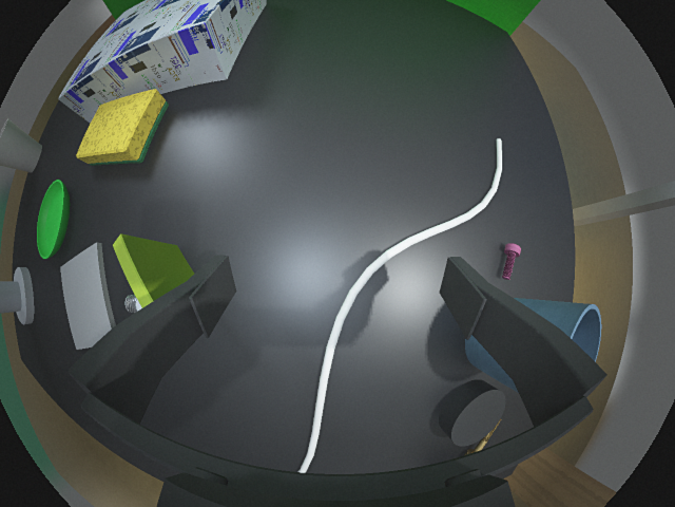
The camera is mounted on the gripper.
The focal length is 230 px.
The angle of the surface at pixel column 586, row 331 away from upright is 0°.
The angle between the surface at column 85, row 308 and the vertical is 90°.
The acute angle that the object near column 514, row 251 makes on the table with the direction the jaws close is 66°.
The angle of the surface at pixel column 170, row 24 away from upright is 90°.
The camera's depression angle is 83°.
